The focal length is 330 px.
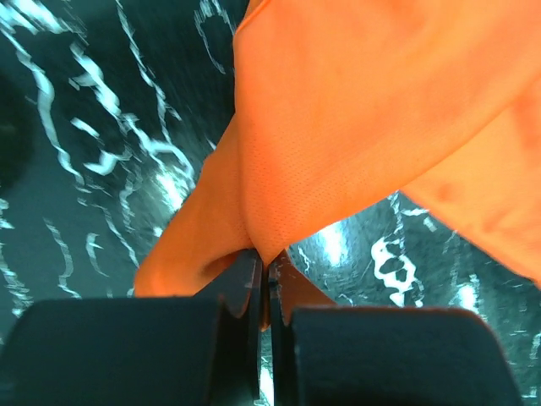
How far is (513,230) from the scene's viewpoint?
204mm

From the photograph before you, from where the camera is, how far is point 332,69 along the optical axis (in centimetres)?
16.6

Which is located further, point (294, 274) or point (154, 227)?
point (154, 227)

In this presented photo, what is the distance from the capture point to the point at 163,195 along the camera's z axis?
0.188 metres

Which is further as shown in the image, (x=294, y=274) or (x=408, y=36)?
(x=408, y=36)

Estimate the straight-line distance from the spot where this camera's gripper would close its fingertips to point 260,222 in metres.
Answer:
0.025

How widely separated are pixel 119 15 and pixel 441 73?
16.7 cm

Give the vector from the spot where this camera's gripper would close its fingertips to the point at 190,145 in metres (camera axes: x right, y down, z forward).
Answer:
(-0.043, -0.053, 0.033)

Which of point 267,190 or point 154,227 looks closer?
point 267,190

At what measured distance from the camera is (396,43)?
0.166 meters

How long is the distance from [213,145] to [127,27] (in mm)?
72

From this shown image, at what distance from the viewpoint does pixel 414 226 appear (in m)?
0.208

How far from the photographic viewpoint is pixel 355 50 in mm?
166

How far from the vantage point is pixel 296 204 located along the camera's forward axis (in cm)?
13.5

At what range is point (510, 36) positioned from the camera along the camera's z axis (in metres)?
0.171

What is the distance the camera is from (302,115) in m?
0.158

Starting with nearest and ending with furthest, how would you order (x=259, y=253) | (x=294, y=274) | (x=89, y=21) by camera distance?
(x=294, y=274) → (x=259, y=253) → (x=89, y=21)

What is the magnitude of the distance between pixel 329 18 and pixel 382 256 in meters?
0.142

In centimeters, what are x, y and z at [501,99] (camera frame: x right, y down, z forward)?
(12.5, -5.8, 17.7)

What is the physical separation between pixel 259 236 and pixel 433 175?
0.122 m

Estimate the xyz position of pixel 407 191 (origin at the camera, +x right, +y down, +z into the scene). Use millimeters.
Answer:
(81, -9, 196)

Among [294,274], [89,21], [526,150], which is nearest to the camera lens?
[294,274]

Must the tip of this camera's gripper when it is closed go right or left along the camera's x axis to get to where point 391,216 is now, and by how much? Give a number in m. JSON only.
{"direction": "right", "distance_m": 0.077}

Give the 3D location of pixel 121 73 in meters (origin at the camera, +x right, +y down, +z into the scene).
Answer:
(-0.078, -0.069, 0.169)

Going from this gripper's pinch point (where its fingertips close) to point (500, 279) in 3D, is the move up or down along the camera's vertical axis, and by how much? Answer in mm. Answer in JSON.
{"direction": "down", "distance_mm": 31}

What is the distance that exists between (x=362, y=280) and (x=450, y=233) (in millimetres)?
65

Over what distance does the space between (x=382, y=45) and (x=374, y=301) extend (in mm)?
156
